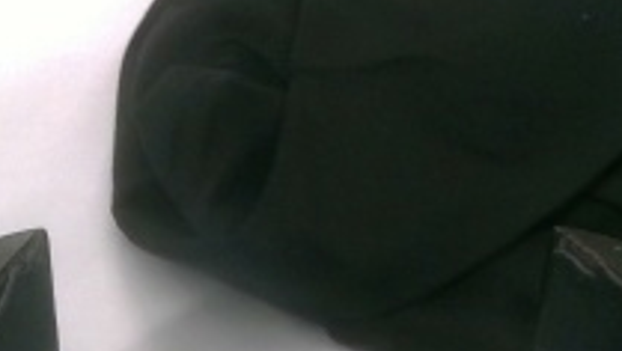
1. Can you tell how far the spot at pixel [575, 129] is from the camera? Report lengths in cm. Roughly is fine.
Roughly 14 centimeters.
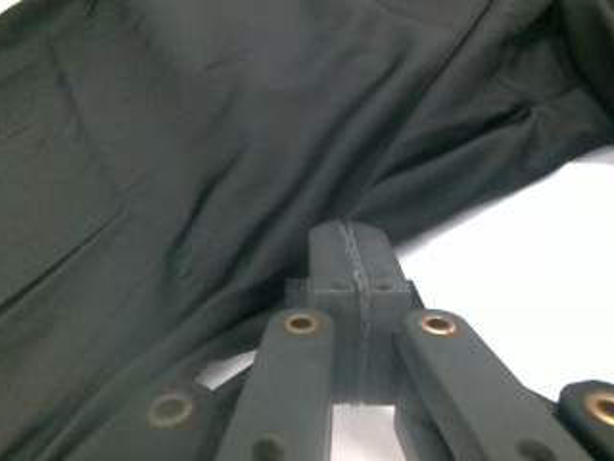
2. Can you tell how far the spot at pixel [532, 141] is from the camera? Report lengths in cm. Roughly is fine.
Roughly 13 centimeters.
